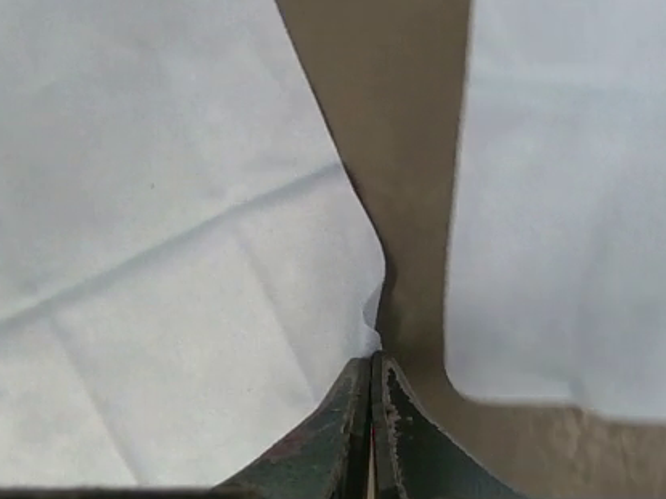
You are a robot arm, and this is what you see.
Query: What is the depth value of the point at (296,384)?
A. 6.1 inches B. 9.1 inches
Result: A.
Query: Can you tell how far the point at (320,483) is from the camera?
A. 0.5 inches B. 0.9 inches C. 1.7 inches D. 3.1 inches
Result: D.
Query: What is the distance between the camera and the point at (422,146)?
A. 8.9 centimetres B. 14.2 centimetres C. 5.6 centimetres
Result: B.
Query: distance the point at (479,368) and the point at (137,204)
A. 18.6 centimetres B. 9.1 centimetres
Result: B.
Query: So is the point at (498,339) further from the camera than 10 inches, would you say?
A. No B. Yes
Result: A.
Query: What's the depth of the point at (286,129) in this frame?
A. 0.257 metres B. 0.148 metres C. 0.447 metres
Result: B.
